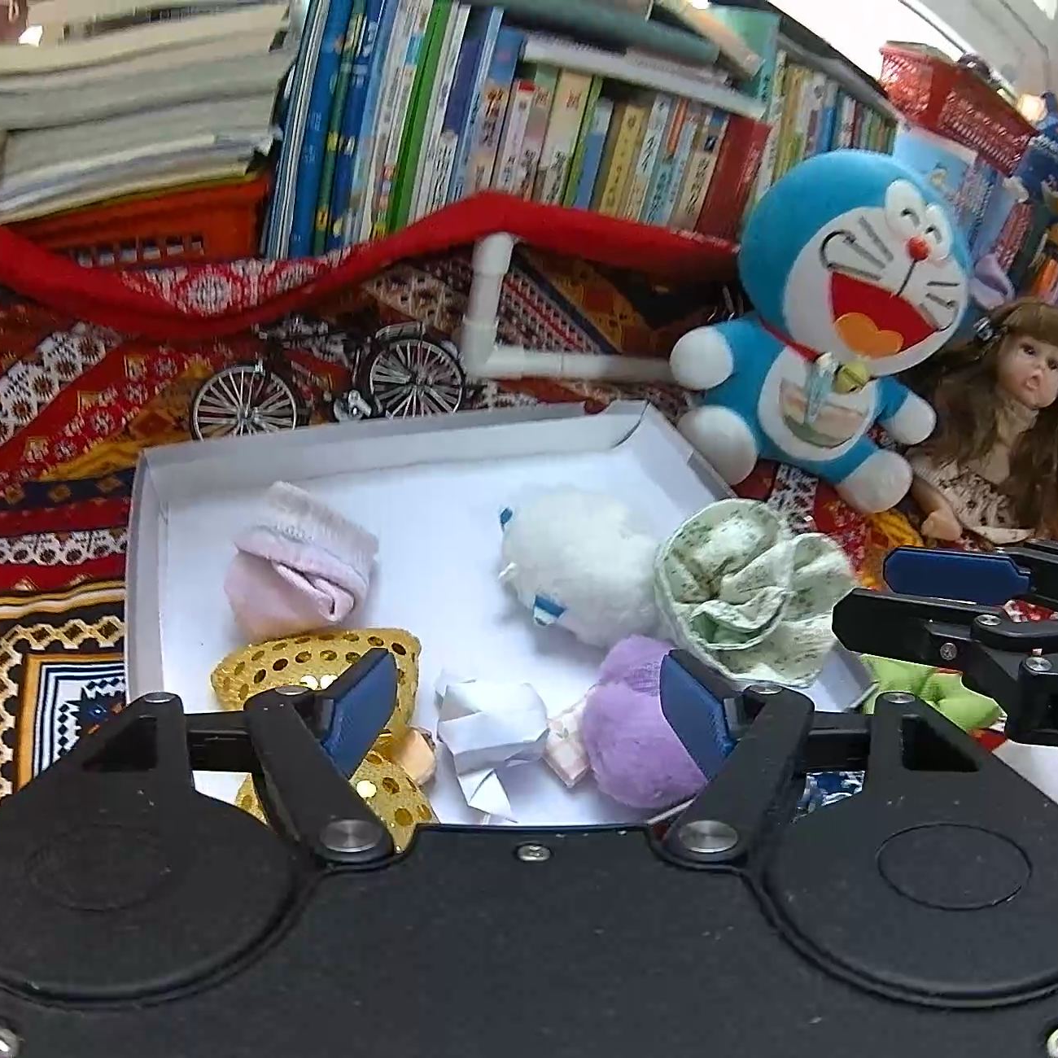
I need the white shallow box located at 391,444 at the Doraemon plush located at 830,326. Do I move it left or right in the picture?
right
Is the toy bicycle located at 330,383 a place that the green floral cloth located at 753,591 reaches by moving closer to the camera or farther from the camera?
farther
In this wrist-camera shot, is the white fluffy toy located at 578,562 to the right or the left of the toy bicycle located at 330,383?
right
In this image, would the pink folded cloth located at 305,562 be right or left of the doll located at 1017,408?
left
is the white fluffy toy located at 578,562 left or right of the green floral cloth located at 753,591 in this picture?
left
